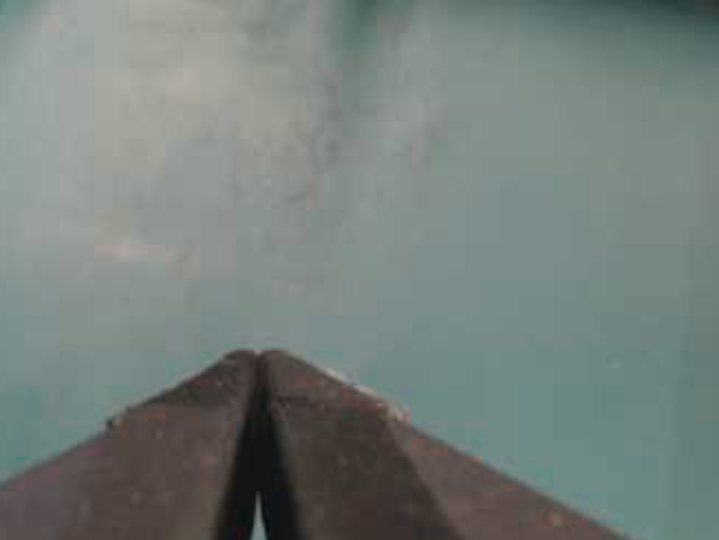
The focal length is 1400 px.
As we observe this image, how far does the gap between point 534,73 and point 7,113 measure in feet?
0.416

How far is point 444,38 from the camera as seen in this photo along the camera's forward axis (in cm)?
35.1

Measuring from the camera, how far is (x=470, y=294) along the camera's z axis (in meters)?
0.307

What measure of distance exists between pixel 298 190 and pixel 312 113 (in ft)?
0.077

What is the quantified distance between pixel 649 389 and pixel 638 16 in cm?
11.0

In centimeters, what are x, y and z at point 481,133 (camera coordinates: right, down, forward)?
(2.8, -3.2, 33.5)

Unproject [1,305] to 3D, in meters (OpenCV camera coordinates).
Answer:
(-0.075, 0.007, 0.289)

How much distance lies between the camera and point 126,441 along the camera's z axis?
0.361ft

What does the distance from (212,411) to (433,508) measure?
1.29 inches

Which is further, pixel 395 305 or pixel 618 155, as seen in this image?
pixel 618 155

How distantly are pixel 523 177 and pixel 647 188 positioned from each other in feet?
0.094

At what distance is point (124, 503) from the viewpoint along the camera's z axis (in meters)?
0.095

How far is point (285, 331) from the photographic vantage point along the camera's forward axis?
29.5 centimetres

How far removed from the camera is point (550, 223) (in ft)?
1.055

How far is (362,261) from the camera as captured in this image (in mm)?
309

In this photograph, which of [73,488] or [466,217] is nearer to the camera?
[73,488]

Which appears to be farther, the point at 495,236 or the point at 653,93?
the point at 653,93

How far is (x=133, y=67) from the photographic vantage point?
0.332m

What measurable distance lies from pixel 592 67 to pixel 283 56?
2.97 inches

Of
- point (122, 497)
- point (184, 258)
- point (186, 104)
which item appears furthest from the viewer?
point (186, 104)

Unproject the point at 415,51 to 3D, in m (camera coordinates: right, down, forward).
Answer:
(0.013, -0.053, 0.347)

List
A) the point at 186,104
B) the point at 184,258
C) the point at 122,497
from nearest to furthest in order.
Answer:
1. the point at 122,497
2. the point at 184,258
3. the point at 186,104

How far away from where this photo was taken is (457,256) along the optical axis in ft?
1.027
